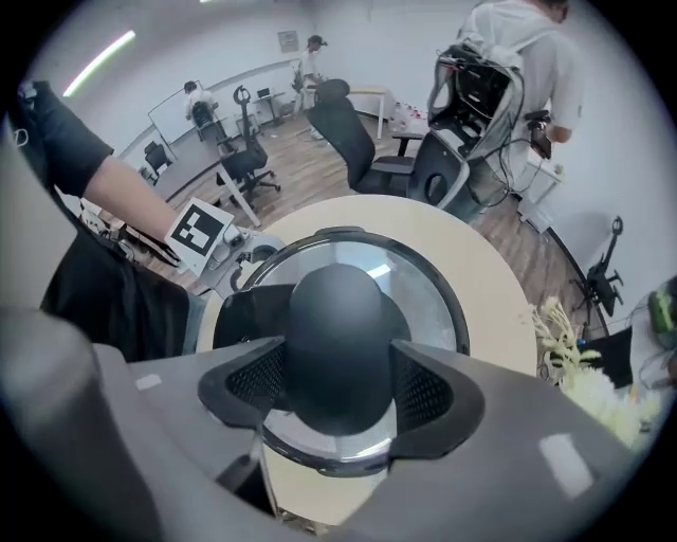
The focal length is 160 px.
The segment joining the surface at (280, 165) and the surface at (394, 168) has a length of 195 centimetres.
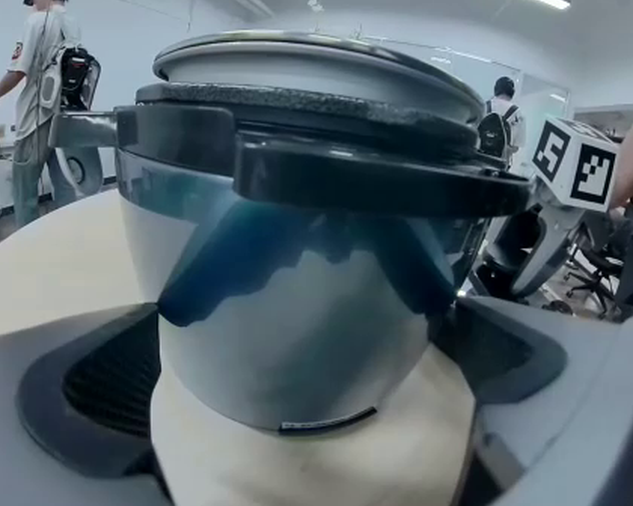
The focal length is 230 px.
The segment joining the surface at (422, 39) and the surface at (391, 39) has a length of 49 centimetres.
